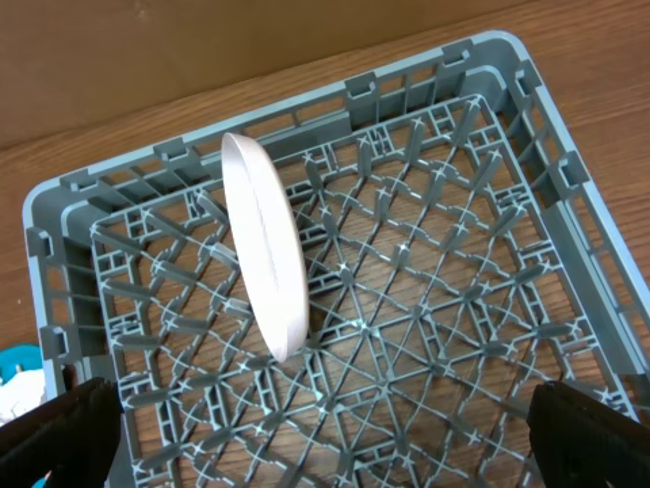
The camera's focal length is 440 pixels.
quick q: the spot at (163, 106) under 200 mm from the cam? nope
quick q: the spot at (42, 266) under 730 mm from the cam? yep
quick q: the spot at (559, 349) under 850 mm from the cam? yep
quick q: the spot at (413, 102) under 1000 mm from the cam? yep
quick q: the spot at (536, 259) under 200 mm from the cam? nope
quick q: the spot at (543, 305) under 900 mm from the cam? yep
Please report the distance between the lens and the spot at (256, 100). 526 mm
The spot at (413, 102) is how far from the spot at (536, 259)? 206 mm
